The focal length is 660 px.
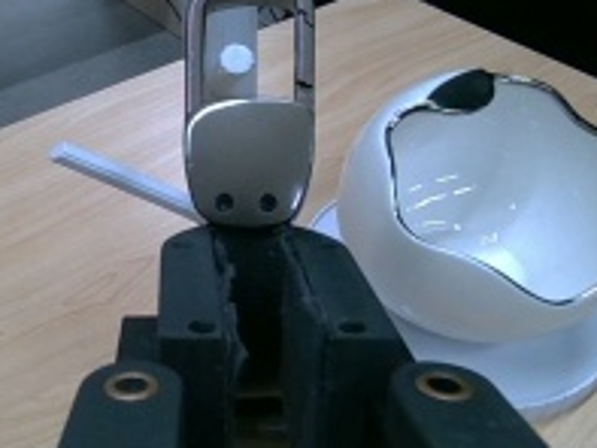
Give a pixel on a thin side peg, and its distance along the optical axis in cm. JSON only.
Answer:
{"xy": [125, 180], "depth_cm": 20.3}

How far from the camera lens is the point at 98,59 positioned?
1.65 meters

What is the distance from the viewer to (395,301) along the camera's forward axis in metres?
0.32

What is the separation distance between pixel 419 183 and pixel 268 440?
0.937 feet

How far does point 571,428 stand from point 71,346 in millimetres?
248

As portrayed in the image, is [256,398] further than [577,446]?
No

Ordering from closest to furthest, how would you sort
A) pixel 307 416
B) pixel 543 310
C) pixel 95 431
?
pixel 95 431 → pixel 307 416 → pixel 543 310

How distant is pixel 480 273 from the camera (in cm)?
28.0

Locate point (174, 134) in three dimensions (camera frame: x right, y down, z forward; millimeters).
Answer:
(-93, -66, 481)

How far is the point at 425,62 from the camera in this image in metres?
0.58

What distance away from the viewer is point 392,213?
0.29 m

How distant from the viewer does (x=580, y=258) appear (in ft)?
1.13

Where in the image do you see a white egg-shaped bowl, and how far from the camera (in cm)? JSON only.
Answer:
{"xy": [495, 207], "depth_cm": 38.1}

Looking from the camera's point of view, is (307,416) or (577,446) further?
(577,446)

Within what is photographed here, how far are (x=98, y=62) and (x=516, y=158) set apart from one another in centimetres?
145.8

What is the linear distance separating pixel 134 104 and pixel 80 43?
1334 mm

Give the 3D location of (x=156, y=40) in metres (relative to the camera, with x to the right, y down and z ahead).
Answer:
(-0.382, -0.491, 1.734)

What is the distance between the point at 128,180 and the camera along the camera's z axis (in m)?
0.20

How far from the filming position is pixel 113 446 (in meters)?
0.06

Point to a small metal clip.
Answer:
[246,134]
